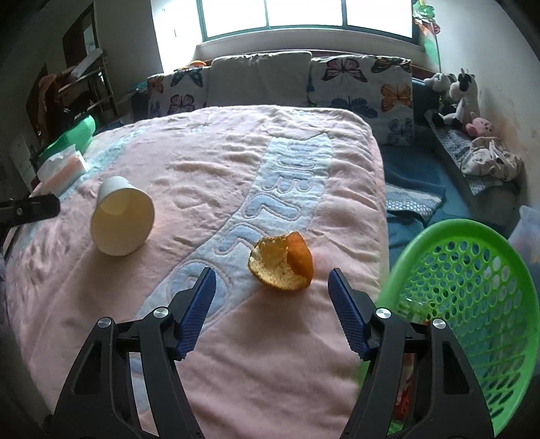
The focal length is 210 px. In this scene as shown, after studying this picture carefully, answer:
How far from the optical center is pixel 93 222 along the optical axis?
0.14 metres

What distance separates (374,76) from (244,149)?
90.9 centimetres

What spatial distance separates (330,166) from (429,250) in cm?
15.4

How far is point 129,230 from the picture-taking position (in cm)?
17.4

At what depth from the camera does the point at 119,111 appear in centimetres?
129.4

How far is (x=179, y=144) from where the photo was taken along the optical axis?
34.4 centimetres

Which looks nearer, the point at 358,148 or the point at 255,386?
the point at 255,386

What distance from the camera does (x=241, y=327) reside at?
5.14 inches

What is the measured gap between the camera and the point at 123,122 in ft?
4.20

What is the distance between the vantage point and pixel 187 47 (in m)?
1.31

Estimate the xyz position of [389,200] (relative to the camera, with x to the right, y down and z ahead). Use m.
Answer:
(0.389, -0.056, 0.607)

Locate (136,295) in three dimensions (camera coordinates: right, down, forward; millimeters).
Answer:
(-123, 71, 149)

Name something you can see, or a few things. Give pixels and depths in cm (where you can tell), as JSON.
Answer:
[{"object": "green perforated basket", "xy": [472, 304]}, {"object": "tissue pack", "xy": [64, 167]}, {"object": "orange peel", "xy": [281, 265], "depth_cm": 14.2}, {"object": "cup", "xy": [122, 217], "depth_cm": 16.6}]

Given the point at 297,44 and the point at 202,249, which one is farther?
the point at 297,44

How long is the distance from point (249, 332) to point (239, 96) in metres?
1.12

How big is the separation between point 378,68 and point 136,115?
1722 mm

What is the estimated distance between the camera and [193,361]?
0.370 feet

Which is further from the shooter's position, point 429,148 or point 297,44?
point 297,44
